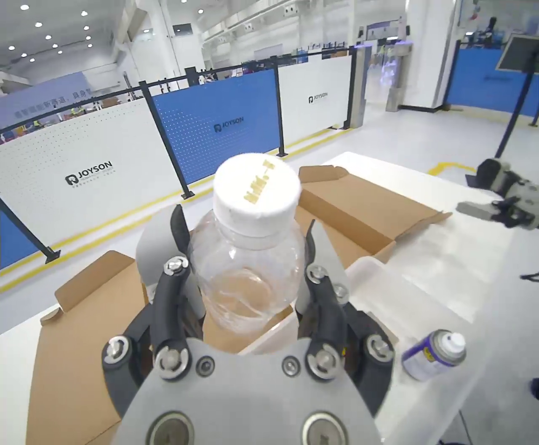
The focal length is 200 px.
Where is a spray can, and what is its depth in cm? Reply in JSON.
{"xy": [442, 349], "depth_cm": 22.5}
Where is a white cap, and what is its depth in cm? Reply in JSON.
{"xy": [257, 190], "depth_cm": 7.9}
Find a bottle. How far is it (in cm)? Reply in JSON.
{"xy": [247, 245], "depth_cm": 8.8}
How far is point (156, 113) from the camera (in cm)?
189.3
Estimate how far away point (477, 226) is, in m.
0.478
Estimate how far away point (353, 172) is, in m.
0.749
